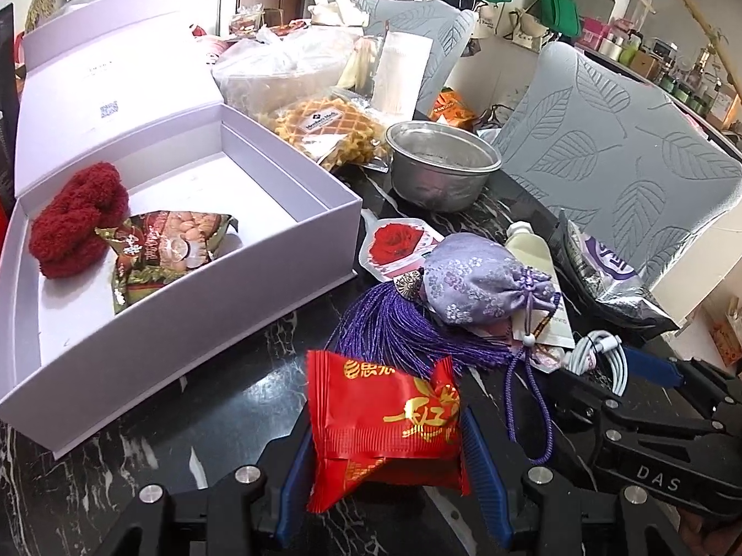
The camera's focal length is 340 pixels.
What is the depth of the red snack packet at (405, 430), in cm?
10.3
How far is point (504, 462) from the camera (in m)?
0.082
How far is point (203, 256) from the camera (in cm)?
15.9
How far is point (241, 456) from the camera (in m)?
0.138
